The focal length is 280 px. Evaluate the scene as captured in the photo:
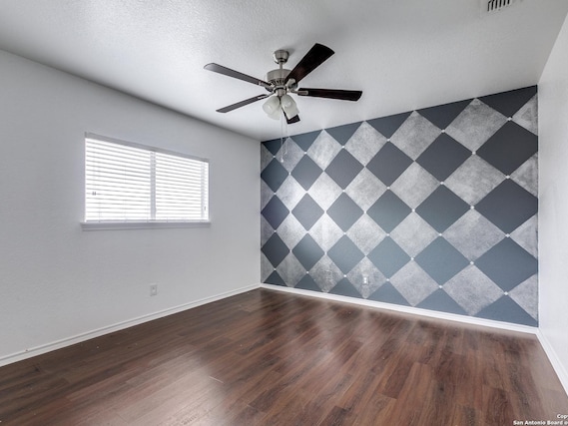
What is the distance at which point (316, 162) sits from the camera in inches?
166

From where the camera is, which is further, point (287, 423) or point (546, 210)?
point (546, 210)

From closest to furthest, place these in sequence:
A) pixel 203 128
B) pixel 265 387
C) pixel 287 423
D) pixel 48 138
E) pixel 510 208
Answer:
pixel 287 423, pixel 265 387, pixel 48 138, pixel 510 208, pixel 203 128

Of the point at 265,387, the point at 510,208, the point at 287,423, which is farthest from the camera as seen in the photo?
the point at 510,208

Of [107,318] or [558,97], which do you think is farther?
[107,318]

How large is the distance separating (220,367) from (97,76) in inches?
112

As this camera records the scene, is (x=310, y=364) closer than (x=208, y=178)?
Yes

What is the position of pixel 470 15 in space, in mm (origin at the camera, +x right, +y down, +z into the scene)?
(1232, -1308, 1848)

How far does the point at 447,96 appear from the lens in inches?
121

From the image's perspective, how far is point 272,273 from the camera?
467 cm

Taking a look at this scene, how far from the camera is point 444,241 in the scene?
326cm

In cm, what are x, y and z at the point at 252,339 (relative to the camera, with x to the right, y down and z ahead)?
(-31, 122, 265)

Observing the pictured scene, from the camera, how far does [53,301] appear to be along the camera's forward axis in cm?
239

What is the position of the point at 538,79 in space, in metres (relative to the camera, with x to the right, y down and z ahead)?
(2.43, -1.28, 2.68)

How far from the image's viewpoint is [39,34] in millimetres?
1969

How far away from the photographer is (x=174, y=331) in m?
2.84

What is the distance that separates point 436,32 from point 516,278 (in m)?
2.53

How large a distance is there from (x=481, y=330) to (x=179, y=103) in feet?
13.5

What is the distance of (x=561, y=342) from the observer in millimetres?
2048

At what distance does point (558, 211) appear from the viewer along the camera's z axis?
2129 millimetres

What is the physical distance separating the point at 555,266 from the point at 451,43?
76.1 inches

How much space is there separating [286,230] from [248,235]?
0.65 metres

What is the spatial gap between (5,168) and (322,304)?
141 inches
